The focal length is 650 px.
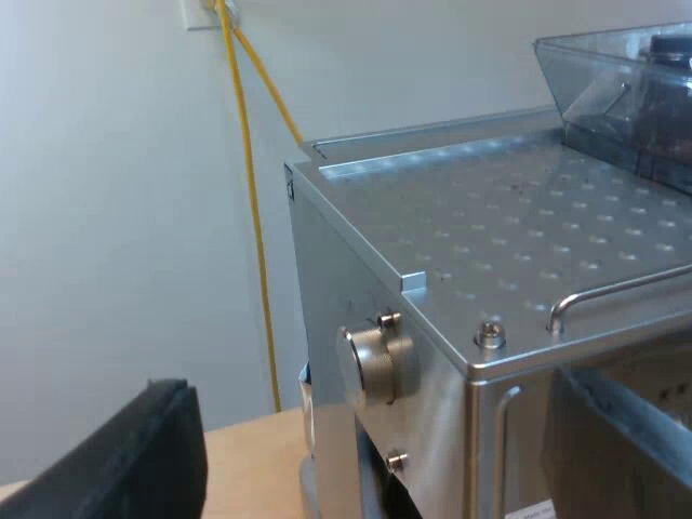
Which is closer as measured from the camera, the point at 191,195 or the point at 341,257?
the point at 341,257

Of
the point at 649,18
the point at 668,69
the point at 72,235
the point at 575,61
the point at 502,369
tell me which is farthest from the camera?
the point at 649,18

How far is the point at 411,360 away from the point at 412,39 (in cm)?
95.7

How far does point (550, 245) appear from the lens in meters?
0.270

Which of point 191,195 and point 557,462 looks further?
point 191,195

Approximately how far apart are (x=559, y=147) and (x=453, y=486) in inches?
9.22

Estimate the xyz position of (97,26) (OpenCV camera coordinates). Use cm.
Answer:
(-35.8, -34.9, 92.3)

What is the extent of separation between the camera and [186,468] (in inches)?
4.30

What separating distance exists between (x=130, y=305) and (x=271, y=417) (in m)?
0.469

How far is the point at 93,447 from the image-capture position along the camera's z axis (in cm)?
9.1

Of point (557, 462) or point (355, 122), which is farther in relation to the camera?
point (355, 122)

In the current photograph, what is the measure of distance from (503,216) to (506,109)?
3.208 feet

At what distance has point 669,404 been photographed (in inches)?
9.08

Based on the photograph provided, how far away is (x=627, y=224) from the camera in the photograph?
28.5 centimetres

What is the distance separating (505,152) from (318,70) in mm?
738

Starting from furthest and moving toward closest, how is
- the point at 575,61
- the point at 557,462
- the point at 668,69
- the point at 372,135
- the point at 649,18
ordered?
1. the point at 649,18
2. the point at 372,135
3. the point at 575,61
4. the point at 668,69
5. the point at 557,462

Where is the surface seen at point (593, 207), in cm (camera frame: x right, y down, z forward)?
(11.1, -3.2, 30.6)

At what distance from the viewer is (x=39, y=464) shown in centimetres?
110.3

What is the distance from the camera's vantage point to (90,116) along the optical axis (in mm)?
959

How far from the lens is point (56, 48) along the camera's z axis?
2.995ft

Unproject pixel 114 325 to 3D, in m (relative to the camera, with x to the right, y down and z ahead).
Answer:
(-0.388, 0.081, 1.064)

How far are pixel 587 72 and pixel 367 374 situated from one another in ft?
0.678

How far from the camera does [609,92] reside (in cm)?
34.4
